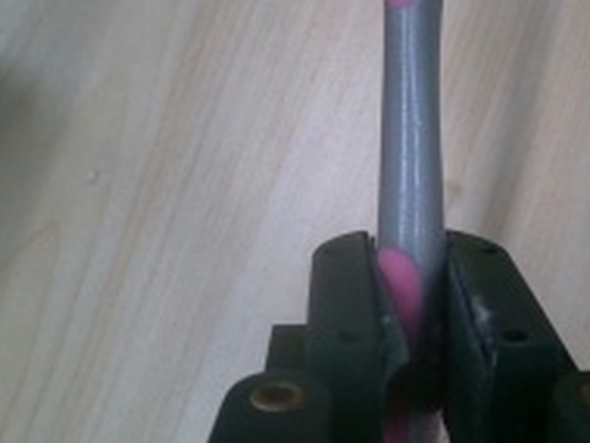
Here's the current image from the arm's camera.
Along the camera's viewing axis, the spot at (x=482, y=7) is 6 inches out.
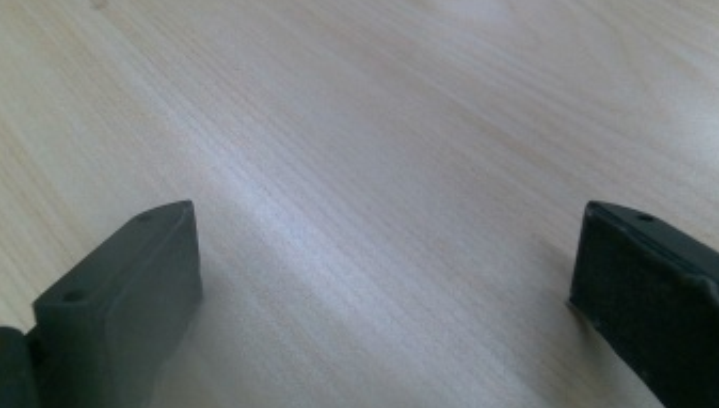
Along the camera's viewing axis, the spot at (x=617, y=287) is 3 inches out.
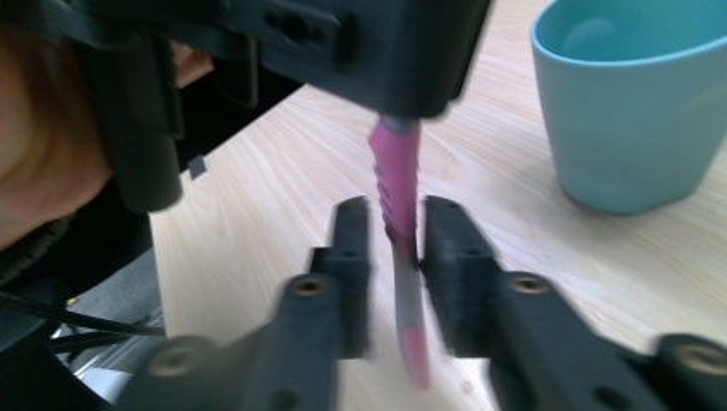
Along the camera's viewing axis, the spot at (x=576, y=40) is 8 inches out.
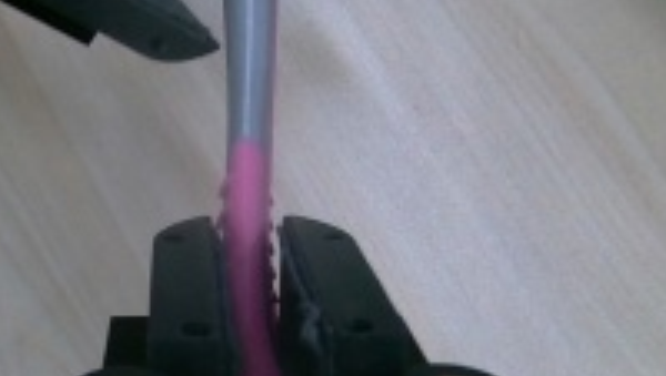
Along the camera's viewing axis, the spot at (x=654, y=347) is 7 inches out.
